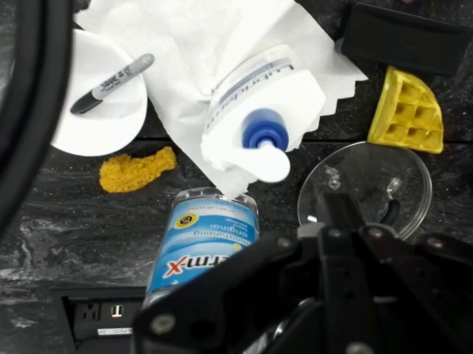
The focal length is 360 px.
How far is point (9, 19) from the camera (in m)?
0.338
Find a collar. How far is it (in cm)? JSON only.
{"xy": [265, 125], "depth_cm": 22.8}
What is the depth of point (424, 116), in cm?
38.6
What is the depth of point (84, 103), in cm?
35.6
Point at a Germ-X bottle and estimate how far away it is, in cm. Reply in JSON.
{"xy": [210, 230], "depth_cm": 35.3}
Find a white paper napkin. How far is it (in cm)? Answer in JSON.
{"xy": [185, 53], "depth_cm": 36.4}
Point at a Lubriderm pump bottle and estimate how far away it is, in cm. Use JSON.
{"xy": [257, 93], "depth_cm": 23.9}
